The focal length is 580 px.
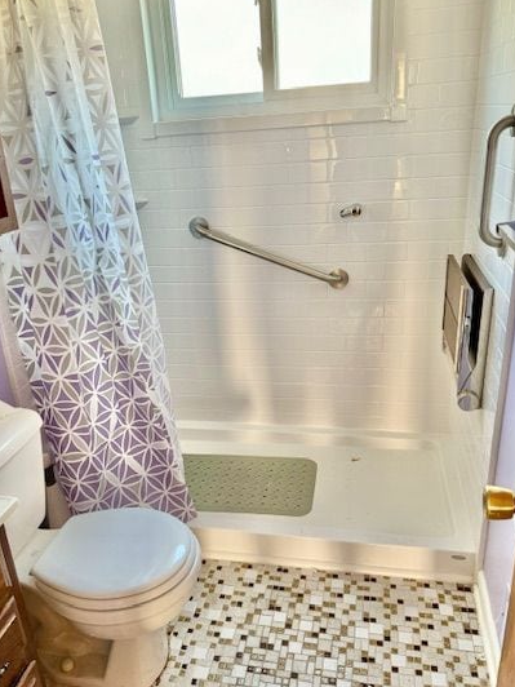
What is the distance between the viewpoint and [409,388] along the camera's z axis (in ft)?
8.14

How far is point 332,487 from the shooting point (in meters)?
2.25

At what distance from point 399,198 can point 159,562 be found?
61.8 inches

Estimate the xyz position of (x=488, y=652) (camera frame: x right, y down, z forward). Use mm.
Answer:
(647, 867, 1609)

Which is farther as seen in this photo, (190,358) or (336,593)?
(190,358)

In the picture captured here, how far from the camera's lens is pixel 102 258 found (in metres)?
1.75

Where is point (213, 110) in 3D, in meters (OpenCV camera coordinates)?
(-0.17, -0.91, 2.26)

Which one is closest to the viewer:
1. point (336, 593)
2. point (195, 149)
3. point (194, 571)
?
point (194, 571)

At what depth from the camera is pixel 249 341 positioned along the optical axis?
2.54m

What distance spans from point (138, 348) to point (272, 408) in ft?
3.15

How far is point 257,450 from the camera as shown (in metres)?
2.53

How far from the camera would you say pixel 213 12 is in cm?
219

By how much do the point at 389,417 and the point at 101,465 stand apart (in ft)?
4.23

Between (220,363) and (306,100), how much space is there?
1.14m

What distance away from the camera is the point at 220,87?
7.46ft

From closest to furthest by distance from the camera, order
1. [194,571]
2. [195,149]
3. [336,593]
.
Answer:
[194,571], [336,593], [195,149]

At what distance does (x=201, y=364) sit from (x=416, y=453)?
3.32ft

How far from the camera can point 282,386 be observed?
2588mm

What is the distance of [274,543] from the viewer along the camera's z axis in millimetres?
1968

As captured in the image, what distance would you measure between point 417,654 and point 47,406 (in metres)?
1.32

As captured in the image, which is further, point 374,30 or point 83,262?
point 374,30

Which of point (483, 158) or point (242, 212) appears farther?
point (242, 212)

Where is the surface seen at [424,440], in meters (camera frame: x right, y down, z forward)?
(0.71, 0.42, 2.48)
